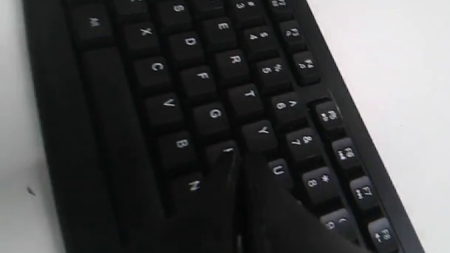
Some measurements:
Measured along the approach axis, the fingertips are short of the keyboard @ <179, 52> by 68 mm.
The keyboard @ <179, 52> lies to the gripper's left.
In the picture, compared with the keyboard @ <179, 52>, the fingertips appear lower.
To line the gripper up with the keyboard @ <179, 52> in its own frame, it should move 27 mm to the left and 32 mm up.
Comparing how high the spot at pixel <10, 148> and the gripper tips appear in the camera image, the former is higher.
